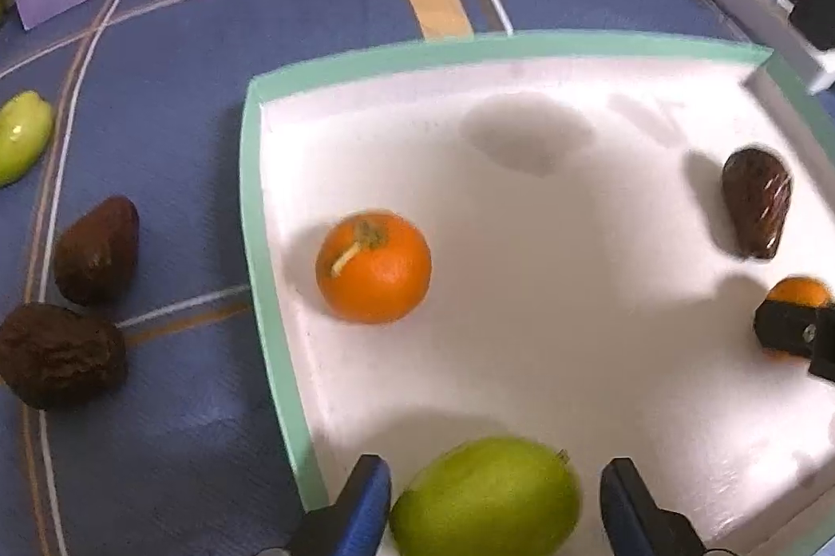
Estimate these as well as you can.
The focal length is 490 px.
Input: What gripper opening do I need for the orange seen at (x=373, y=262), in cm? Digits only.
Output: 3.4
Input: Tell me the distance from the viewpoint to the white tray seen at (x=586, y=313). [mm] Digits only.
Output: 173
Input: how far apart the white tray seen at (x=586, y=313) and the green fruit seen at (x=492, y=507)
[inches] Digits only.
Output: 3.5
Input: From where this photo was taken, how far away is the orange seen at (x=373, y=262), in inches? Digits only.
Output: 5.3
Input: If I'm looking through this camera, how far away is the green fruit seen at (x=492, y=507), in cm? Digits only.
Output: 10.4
